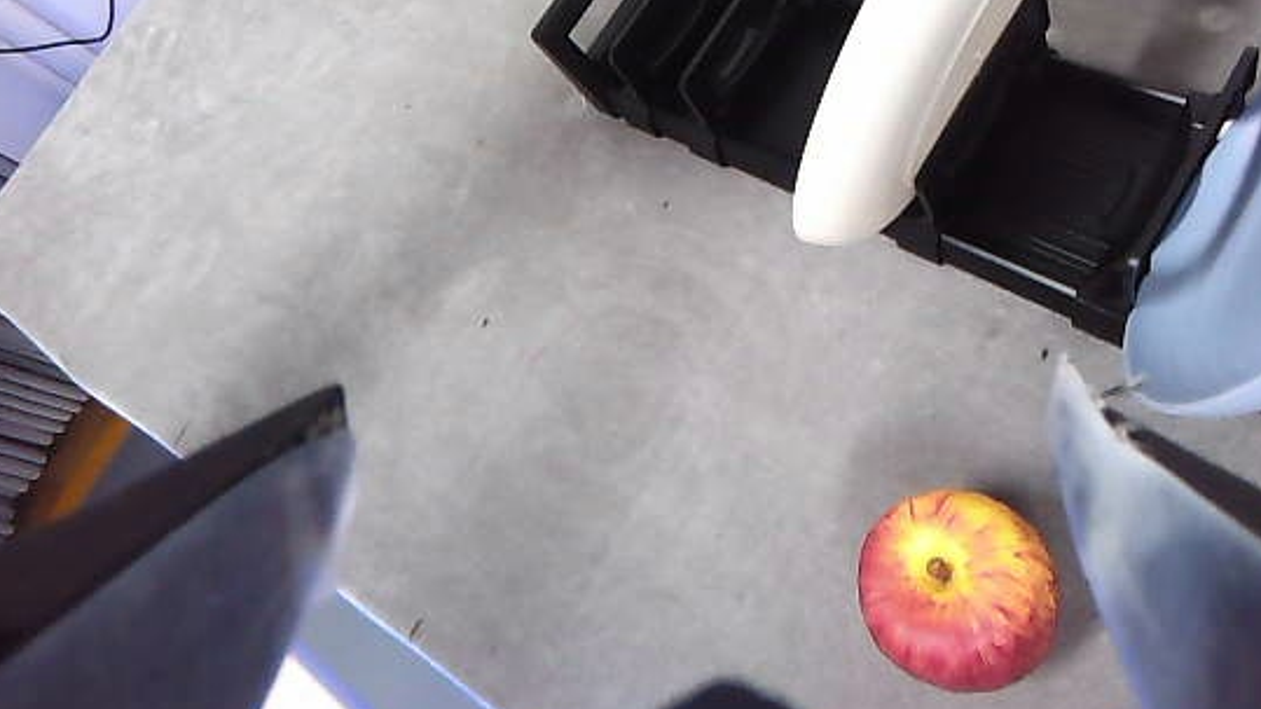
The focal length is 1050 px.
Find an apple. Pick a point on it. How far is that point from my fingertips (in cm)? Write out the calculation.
Where the fingertips would meet: at (710, 415), depth ≈ 13.4 cm
Apple: at (955, 593), depth ≈ 37.8 cm
Forward = object depth - fingertip depth = 37.8 - 13.4 = 24.4 cm
Right of the fingertips ≈ 8.7 cm
Down from the fingertips ≈ 11.0 cm
Distance = √(forward² + right² + down²) = √(24.4² + 8.7² + 11.0²) = 28.1 cm
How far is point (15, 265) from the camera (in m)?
0.770
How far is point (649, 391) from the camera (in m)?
0.526
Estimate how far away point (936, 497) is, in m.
0.401
